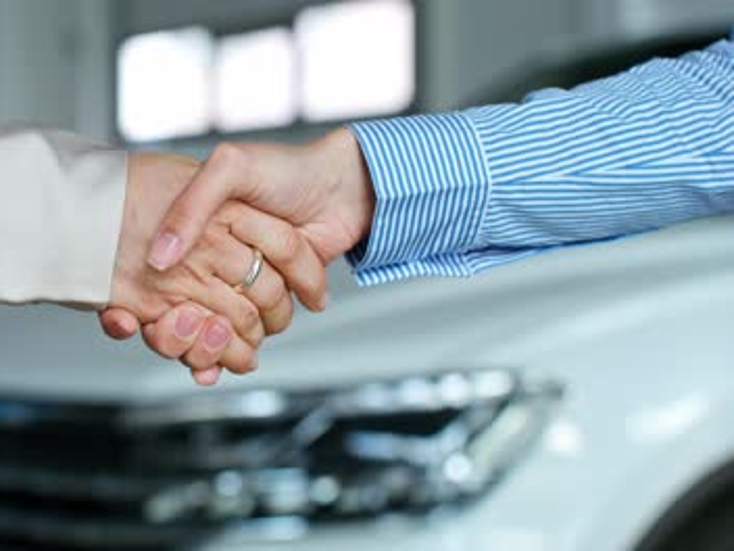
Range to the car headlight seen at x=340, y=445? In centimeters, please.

330.1 centimeters

